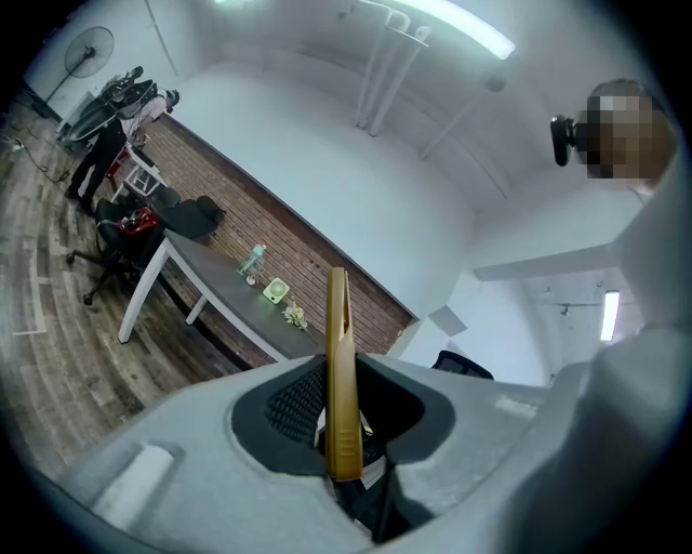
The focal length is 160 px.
does the spot at [401, 310] exceed 200 centimetres in distance from the camera
(yes/no)

No

does the spot at [359, 274] exceed 70 centimetres in distance from the camera
(yes/no)

Yes

does the spot at [372, 229] exceed 70 centimetres in distance from the camera
(yes/no)

Yes

does the spot at [260, 143] exceed 80 centimetres in distance from the camera
(yes/no)

Yes

does the spot at [420, 149] exceed 100 centimetres in distance from the camera
(yes/no)

Yes

does the spot at [451, 331] exceed 90 centimetres in distance from the camera
(yes/no)

Yes

